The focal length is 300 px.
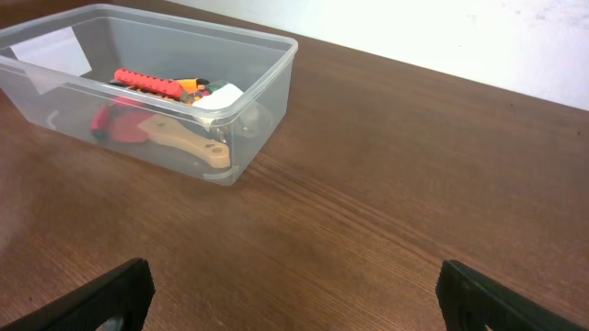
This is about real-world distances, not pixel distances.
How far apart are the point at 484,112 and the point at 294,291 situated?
1.337 ft

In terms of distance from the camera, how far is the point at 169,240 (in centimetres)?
26.5

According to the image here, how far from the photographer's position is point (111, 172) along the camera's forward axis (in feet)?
1.058

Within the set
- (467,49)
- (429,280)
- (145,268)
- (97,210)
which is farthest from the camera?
(467,49)

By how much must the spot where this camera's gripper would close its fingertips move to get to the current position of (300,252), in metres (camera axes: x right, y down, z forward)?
(0.008, 0.043, 0.168)

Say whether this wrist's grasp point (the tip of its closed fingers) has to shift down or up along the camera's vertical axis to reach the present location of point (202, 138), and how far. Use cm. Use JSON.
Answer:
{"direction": "up", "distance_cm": 5.8}

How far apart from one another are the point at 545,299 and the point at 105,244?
1.220ft

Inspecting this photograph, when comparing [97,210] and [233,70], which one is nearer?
[97,210]

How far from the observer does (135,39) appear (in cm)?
43.7

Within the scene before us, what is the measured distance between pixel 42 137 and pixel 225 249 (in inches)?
11.21

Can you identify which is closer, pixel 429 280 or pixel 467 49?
pixel 429 280

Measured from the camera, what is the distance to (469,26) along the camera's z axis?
493 millimetres

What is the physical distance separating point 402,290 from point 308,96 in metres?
0.311

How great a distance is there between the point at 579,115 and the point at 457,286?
565mm

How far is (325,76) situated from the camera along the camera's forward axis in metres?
0.517

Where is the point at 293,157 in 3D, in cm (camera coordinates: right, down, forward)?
(0.2, -0.8, 35.5)

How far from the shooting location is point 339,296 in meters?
0.235

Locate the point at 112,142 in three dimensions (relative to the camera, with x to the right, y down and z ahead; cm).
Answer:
(-20.1, -2.5, 33.2)

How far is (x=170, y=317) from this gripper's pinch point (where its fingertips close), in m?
0.170

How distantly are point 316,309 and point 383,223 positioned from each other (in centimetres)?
10.8

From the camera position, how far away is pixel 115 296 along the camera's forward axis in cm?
7.6

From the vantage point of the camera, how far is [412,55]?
56.5 cm

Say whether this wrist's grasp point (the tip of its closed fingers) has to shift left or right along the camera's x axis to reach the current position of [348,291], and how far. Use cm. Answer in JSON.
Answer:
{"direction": "right", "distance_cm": 4.5}

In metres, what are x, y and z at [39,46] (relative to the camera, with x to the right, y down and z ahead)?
(-0.315, -0.147, 0.369)

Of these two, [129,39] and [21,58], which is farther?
[129,39]

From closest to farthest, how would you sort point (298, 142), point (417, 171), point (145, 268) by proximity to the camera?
point (145, 268) → point (417, 171) → point (298, 142)

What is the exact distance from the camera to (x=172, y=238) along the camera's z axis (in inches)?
10.48
